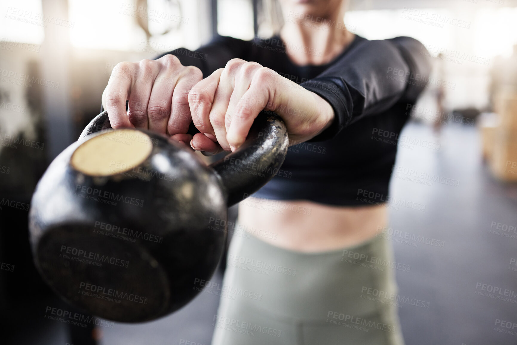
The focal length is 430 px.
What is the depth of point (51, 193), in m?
0.333
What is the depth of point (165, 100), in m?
0.484
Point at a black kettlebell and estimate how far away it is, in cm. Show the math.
Position in the image: (140, 217)
Opposite edges: (39, 268), (287, 142)
Span in pixels = √((287 − 39)² + (268 − 142)²) = 278 px
Physical span ≈ 22.1 cm
Depth = focal length × physical span ÷ span in pixels = 430 × 22.1 ÷ 278 = 34.2 cm
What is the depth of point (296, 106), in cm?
45.1
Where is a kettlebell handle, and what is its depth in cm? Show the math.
Position in the image: (243, 159)
Opposite edges: (80, 134), (282, 160)
Span in pixels = √((282 − 80)² + (160 − 134)²) = 204 px
Physical span ≈ 18.9 cm
Depth = focal length × physical span ÷ span in pixels = 430 × 18.9 ÷ 204 = 39.8 cm
